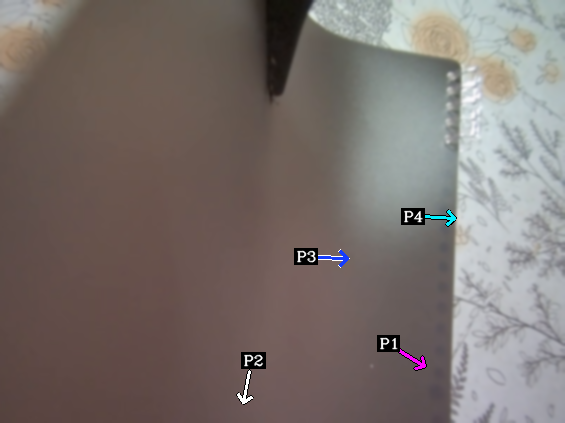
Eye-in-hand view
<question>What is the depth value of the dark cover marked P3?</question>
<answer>Approximately 11.2 cm</answer>
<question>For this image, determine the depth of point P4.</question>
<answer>Approximately 12.5 cm</answer>
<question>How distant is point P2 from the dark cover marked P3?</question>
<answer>Approximately 7.2 cm</answer>
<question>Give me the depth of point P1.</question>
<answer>Approximately 10.8 cm</answer>
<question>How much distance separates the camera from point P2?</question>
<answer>Approximately 9.6 cm</answer>
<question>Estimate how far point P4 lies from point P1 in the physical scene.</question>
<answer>Approximately 6.8 cm</answer>
